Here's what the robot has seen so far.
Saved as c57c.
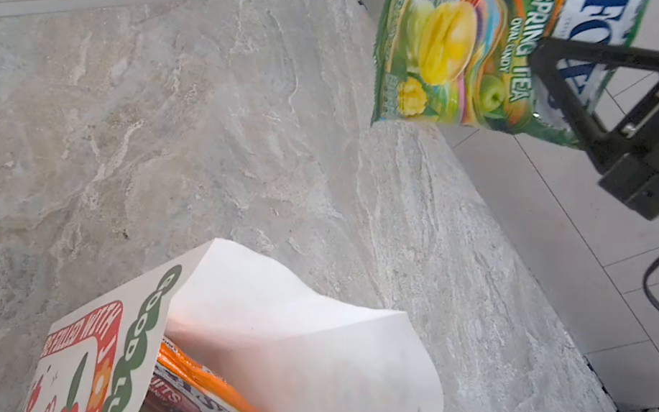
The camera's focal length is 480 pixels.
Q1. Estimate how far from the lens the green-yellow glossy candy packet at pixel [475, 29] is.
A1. Approximately 370 mm.

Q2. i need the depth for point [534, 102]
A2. Maybe 366 mm.

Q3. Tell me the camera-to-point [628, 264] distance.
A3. It's 745 mm away.

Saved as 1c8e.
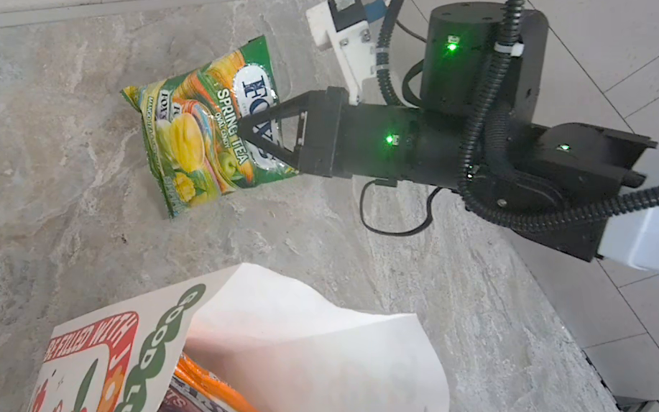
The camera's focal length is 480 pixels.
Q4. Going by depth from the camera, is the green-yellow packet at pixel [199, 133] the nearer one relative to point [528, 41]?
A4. Nope

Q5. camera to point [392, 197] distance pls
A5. Looks like 679 mm.

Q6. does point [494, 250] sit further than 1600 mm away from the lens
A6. Nope

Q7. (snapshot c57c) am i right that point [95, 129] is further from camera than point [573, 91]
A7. Yep

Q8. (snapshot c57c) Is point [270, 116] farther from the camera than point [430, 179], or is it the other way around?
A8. I'd go with point [430, 179].

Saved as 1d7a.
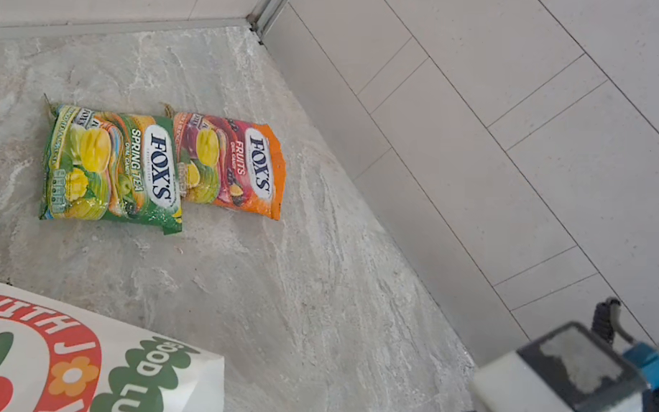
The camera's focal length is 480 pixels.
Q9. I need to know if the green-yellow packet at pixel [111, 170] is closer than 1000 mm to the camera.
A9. Yep

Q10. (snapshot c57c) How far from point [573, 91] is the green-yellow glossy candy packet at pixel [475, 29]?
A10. ~73 mm

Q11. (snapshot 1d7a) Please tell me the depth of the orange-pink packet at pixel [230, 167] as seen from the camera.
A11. 587 mm, roughly.

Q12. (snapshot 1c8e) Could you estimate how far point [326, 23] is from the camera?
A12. About 429 mm.

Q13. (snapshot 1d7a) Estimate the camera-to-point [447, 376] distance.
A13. Somewhere near 688 mm.

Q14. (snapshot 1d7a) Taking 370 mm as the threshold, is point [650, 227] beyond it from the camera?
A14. Yep

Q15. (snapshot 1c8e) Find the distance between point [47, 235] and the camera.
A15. 406 mm or so.

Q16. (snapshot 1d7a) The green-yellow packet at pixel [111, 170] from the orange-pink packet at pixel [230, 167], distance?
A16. About 157 mm apart.

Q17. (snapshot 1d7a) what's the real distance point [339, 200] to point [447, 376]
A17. They're about 257 mm apart.

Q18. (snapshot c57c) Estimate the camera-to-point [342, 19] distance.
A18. Depth: 778 mm.

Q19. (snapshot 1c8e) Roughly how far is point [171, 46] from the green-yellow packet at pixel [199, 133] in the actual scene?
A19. Roughly 187 mm in a straight line.

